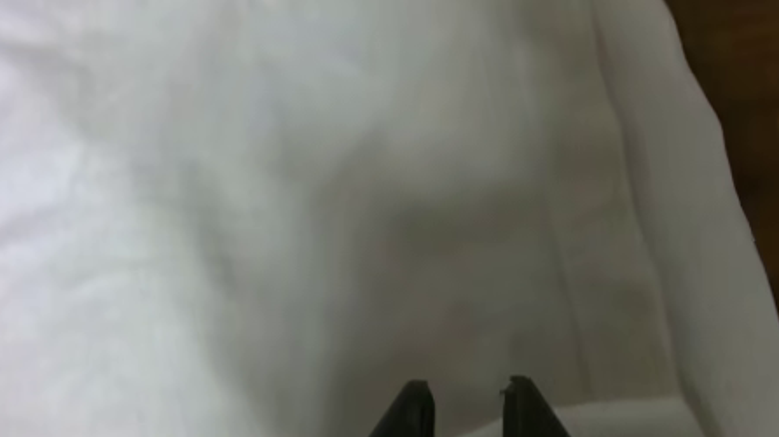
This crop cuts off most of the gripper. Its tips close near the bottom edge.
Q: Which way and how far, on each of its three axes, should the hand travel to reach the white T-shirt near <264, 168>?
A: Left by 4.9cm, up by 2.6cm and forward by 5.6cm.
